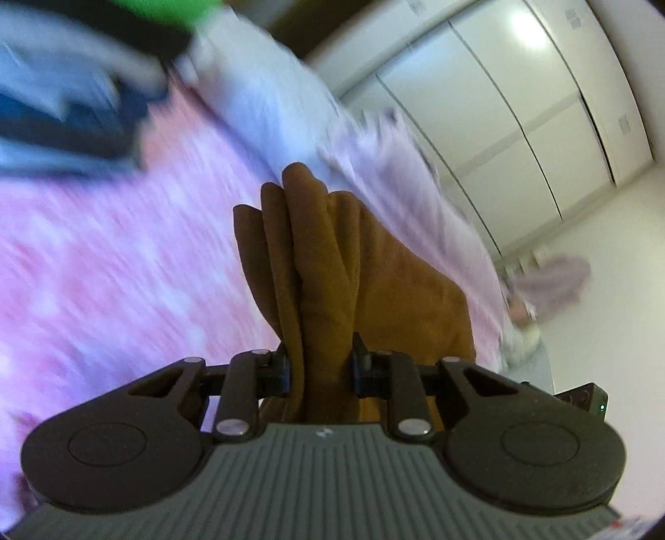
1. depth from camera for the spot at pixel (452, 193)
Roughly 2.026 metres.
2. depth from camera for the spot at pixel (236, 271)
Roughly 0.474 metres.
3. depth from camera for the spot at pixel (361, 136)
Roughly 0.646 metres.
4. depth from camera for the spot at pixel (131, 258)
Roughly 0.336 metres.
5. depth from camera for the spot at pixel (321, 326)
Roughly 0.119 metres.
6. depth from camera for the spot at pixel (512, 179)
Roughly 1.841 metres.
